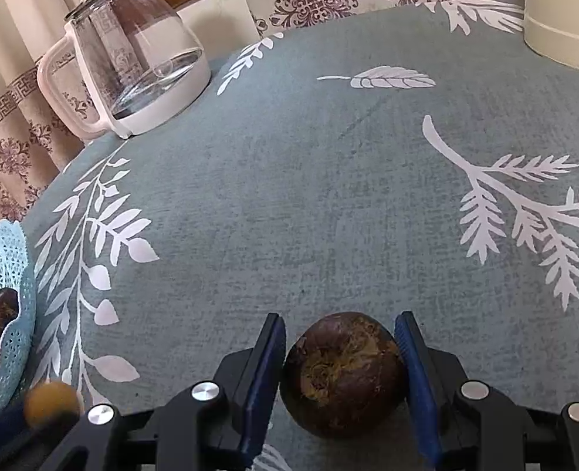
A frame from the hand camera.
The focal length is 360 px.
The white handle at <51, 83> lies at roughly 12.9 in from the camera.
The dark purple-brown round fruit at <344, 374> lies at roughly 3.8 in from the camera.
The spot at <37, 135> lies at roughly 25.6 in from the camera.
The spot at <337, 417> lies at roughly 3.7 in from the camera.
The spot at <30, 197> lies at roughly 35.7 in from the camera.
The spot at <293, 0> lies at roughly 17.3 in from the camera.
